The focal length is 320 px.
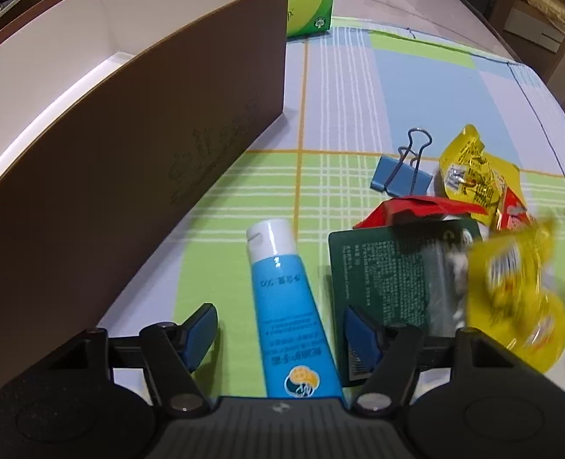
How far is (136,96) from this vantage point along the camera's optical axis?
12.0cm

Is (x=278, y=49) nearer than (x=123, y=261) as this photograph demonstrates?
No

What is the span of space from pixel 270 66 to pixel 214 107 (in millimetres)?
58

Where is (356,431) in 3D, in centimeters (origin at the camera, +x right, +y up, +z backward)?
(1.4, -3.7, -4.9)

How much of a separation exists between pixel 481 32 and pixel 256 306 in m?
0.571

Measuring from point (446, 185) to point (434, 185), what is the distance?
19 millimetres

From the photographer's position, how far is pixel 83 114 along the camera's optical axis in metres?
0.101

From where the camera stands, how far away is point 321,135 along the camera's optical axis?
9.64 inches

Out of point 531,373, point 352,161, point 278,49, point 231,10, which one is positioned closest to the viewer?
point 531,373

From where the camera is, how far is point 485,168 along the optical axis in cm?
21.0

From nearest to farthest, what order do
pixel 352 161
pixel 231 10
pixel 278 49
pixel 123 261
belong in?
1. pixel 231 10
2. pixel 123 261
3. pixel 278 49
4. pixel 352 161

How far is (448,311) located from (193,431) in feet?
0.473

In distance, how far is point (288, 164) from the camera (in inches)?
9.07

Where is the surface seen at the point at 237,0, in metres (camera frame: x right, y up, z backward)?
(-0.023, 0.120, -0.135)

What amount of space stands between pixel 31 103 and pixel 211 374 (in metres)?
0.325

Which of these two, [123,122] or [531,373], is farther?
[123,122]

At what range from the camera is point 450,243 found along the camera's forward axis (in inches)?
6.19

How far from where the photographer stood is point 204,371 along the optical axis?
0.163 metres

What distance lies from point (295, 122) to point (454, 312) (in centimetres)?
18.5

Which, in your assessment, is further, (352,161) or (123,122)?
(352,161)

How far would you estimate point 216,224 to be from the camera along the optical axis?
0.206m

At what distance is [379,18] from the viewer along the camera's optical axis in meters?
0.366

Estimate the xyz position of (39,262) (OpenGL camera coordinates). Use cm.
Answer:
(-10.8, -1.5, -11.2)
